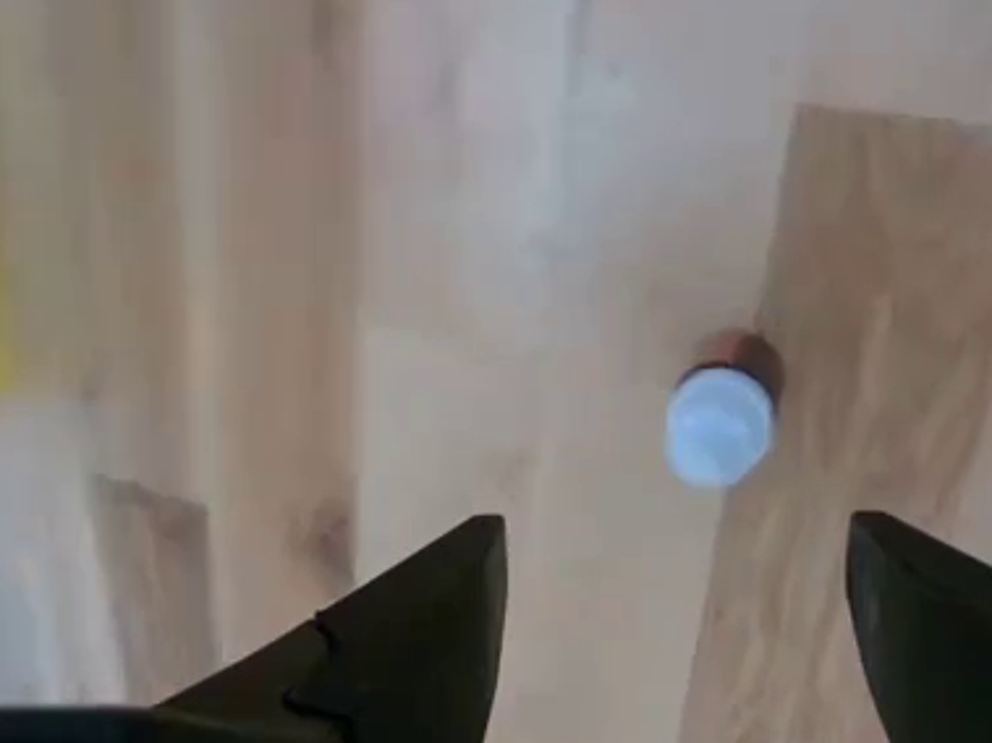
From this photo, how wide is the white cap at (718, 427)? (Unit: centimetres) 1.8 centimeters.
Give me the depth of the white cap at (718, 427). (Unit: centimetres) 13.5 centimeters.
